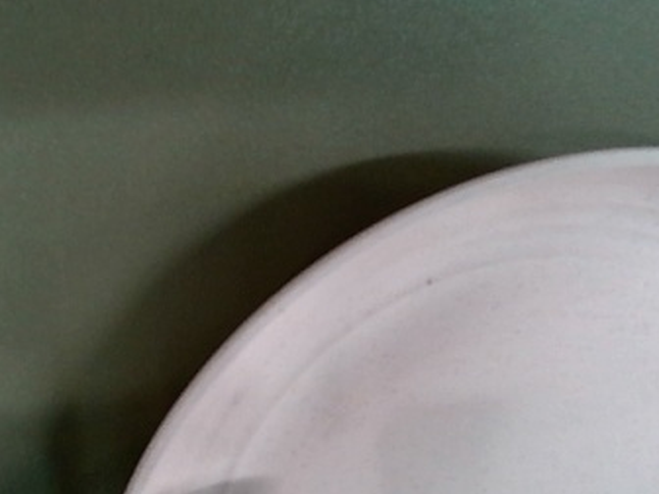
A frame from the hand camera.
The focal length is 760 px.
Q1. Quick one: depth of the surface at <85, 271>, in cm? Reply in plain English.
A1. The camera is 13.8 centimeters from the surface at <85, 271>.

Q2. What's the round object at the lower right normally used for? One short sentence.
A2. It looks like a plate, which is normally used for serving or holding food.

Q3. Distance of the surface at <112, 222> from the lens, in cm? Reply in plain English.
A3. Estimated at 13.7 centimeters.

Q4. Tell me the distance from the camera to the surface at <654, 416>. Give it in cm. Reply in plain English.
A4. Close to 18.7 centimeters.

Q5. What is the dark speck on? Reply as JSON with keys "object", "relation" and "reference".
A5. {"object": "dark speck", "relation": "on", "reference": "pale plate"}

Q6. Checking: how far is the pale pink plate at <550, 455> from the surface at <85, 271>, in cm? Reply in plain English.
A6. Around 11.4 centimeters, point to point.

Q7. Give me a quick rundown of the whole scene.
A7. A pale, round, plate-like object with a raised rim fills the lower right and is cut off by the frame. The background is a plain, dull green surface, with a dark shadow along the object's upper-left edge. The image is soft and a bit grainy.

